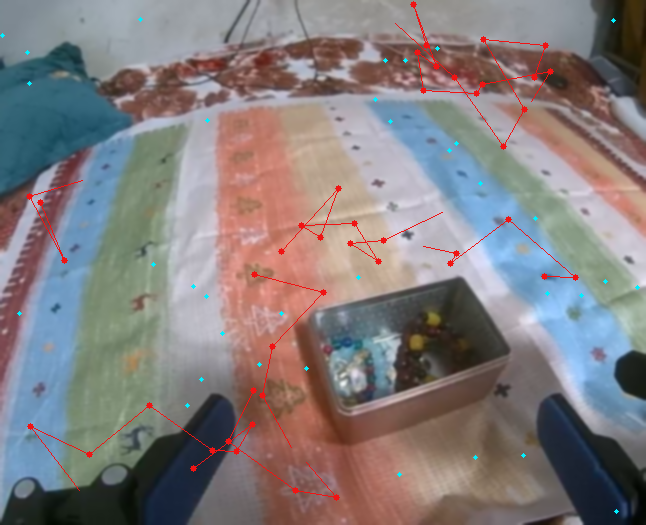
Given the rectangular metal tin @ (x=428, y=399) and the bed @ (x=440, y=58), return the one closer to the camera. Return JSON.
{"estimate": "rectangular metal tin"}
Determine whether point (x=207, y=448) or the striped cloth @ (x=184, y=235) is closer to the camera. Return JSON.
{"estimate": "point (x=207, y=448)"}
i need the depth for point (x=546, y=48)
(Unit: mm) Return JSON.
{"estimate_mm": 1040}
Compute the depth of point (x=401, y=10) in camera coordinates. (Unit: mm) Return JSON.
{"estimate_mm": 941}
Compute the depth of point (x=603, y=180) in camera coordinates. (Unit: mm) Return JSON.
{"estimate_mm": 584}
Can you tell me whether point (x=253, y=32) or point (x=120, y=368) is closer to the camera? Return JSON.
{"estimate": "point (x=120, y=368)"}
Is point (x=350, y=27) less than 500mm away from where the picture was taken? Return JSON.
{"estimate": false}
